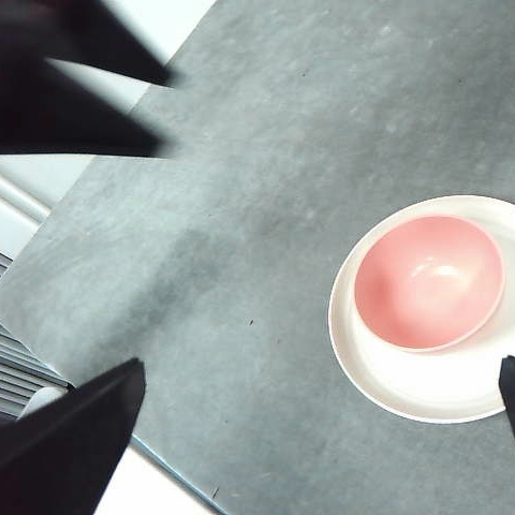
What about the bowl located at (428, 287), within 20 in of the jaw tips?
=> Yes
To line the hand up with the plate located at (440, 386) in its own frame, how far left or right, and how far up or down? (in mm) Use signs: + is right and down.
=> 92, 161
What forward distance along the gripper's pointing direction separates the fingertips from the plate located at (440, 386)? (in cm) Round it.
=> 21
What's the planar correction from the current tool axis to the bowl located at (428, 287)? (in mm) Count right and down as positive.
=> 94, 109
